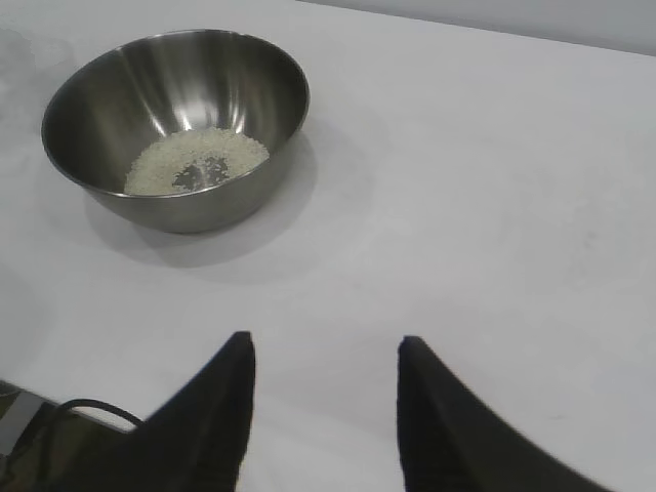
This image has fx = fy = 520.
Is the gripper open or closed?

It's open.

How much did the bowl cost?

I can't tell the bowl's price from a photo.

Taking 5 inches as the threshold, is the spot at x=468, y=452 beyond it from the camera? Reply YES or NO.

NO

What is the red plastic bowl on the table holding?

The bowl isn't red plastic; it's shiny silver metal, and it holds white grains that look like rice.

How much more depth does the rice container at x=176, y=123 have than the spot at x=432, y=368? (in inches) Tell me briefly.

Around 11.0 inches deeper.

